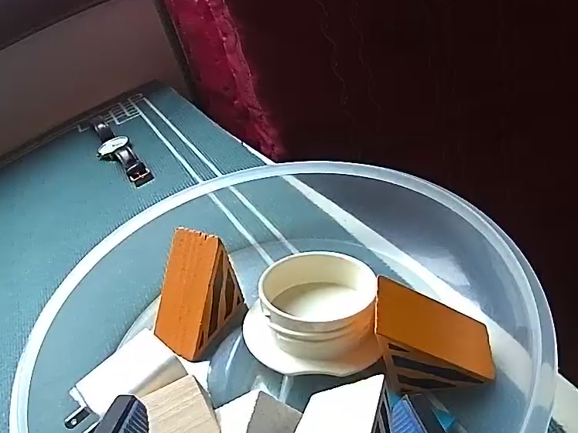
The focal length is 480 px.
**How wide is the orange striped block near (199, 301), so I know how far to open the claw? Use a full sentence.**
The true width of the orange striped block near (199, 301) is 4cm.

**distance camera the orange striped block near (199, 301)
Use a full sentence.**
The orange striped block near (199, 301) sits 22cm from the camera.

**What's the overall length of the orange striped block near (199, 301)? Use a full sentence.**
The span of the orange striped block near (199, 301) along its longest direction is 6cm.

